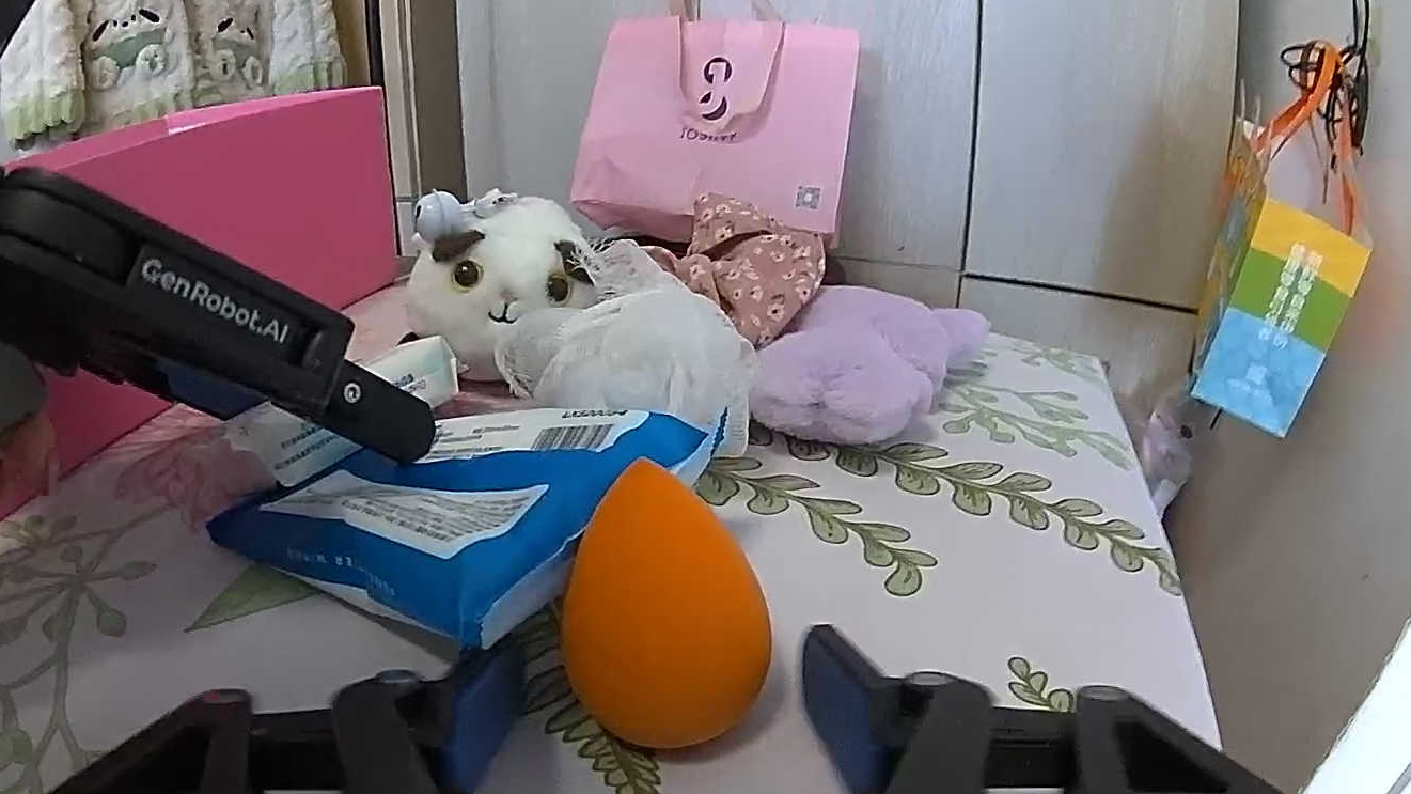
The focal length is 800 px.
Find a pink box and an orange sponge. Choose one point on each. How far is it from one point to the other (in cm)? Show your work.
Pink box: pixel (282, 184), depth: about 31.9 cm
Orange sponge: pixel (668, 627), depth: about 12.3 cm
Gap across the image: about 23.2 cm
Depth gap = 31.9 - 12.3 = 19.6 cm
Distance = sqrt(gap across the image^2 + depth gap^2) = sqrt(23.2^2 + 19.6^2) = 30.4 cm
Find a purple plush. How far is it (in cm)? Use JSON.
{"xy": [858, 368], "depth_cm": 23.7}
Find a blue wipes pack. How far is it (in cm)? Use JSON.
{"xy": [460, 541], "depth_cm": 14.9}
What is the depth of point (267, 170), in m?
0.31
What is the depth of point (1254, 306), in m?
0.50
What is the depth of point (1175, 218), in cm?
83.1
